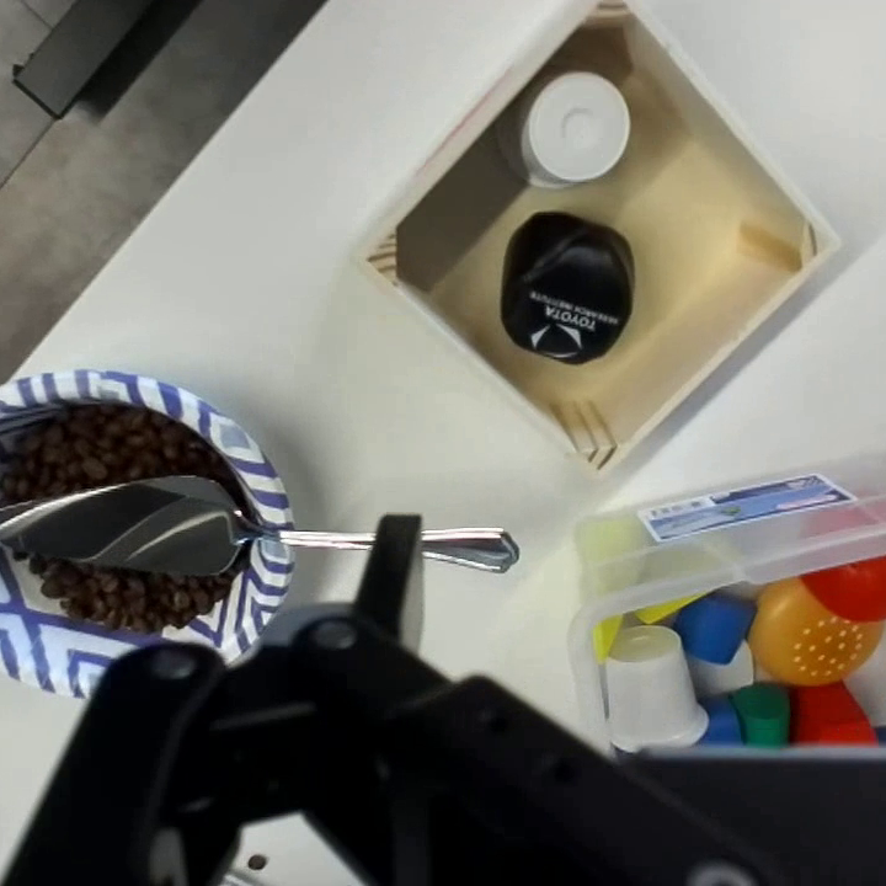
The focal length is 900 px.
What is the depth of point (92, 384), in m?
0.356
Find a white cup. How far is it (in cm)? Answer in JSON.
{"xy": [657, 715], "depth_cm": 42.2}
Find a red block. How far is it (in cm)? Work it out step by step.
Position in the image: (826, 711)
Edges: (791, 713), (864, 713)
Apparent size = 864 − 791 = 73 px
Physical size ≈ 3.5 cm
Depth = focal length × physical size ÷ apparent size = 900 × 3.5 ÷ 73 = 43.2 cm
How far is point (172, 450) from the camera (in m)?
0.380
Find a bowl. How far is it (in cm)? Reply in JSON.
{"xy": [55, 650], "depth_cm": 40.3}
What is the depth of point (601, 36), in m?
0.319
